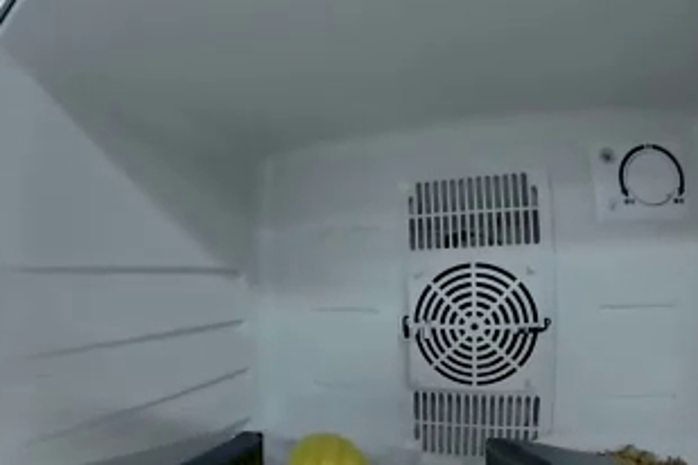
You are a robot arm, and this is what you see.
Input: For a two-finger grasp, how wide is the round fan grille?
A. 14.8 inches B. 3.2 inches C. 31.7 inches D. 6.9 inches
Output: B
Input: How far is the round fan grille from me, looking through this camera?
A. 3.2 inches B. 13.4 inches C. 5.1 inches D. 8.3 inches
Output: D
